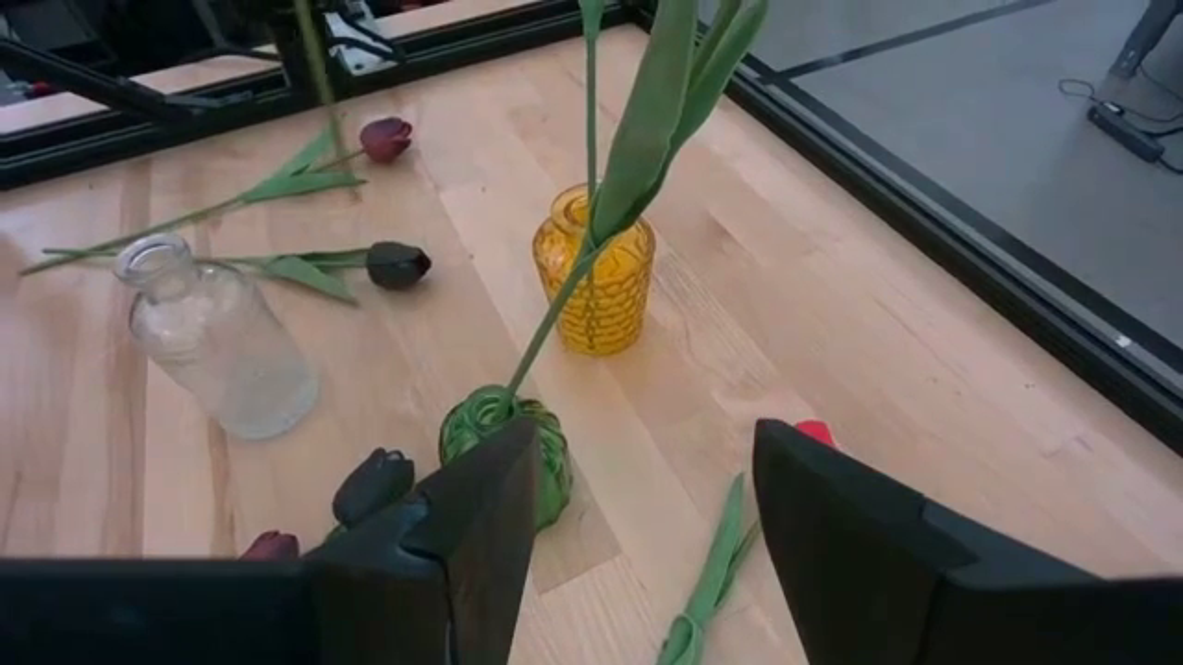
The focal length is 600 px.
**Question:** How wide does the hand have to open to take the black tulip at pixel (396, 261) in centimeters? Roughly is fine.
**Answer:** approximately 4 cm

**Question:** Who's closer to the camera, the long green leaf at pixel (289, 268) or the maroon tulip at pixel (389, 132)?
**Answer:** the long green leaf

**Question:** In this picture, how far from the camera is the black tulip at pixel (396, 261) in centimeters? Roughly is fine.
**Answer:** approximately 42 cm

